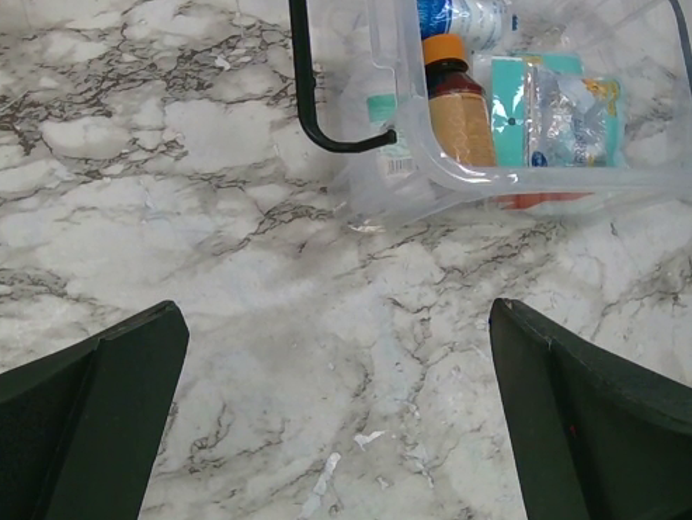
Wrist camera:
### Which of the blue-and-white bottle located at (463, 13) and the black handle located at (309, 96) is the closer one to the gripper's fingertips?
black handle

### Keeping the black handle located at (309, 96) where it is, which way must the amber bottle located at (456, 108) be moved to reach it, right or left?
left

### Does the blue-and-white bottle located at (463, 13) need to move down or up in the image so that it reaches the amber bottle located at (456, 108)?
down

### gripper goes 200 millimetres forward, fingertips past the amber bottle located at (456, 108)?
Yes

